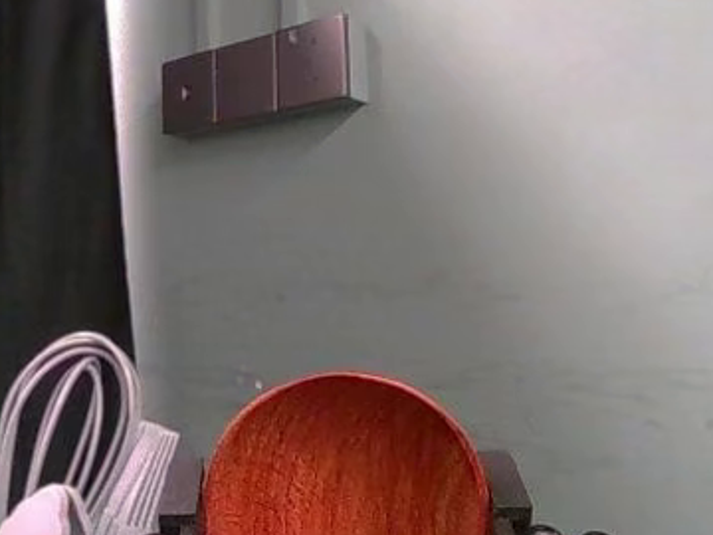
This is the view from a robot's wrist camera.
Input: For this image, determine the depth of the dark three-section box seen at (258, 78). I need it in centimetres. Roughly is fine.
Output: About 82 centimetres.
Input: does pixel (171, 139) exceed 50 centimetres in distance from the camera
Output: Yes.
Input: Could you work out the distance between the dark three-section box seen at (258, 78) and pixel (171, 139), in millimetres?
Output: About 175 millimetres.
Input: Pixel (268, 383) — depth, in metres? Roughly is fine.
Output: About 0.88 metres.
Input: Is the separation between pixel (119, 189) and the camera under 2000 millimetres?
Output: Yes.
